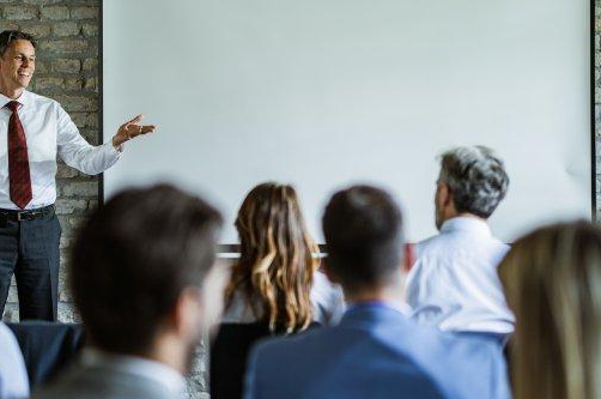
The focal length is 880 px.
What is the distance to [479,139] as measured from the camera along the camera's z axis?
426cm

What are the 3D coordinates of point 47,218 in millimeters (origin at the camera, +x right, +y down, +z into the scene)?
(-1168, 88, 4068)

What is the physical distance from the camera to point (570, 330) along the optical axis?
90cm

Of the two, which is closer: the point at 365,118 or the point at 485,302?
the point at 485,302

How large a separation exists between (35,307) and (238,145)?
1216mm

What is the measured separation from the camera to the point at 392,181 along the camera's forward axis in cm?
429

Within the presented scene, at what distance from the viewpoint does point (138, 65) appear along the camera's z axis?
4299 millimetres

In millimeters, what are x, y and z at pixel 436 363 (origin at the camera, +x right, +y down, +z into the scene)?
(224, 271, 1447)

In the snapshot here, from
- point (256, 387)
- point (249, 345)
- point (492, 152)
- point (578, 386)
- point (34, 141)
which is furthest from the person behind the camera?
point (34, 141)

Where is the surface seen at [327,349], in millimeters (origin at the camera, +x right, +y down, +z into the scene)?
(45, 248, 1459)

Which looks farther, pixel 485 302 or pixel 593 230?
pixel 485 302

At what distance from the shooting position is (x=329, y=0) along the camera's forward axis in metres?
4.28

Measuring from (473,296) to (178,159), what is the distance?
222 centimetres

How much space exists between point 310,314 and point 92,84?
8.46 ft

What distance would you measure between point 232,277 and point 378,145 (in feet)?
6.81

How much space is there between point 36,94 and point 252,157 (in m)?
1.14

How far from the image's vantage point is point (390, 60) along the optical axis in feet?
14.0

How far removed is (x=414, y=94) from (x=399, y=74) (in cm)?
12

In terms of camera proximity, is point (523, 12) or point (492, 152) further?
point (523, 12)

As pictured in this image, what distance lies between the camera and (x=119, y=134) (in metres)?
3.94

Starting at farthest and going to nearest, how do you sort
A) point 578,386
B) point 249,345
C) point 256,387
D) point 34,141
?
point 34,141 > point 249,345 > point 256,387 > point 578,386

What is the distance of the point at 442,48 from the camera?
4.27 meters

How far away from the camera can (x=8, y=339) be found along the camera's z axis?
1.59m
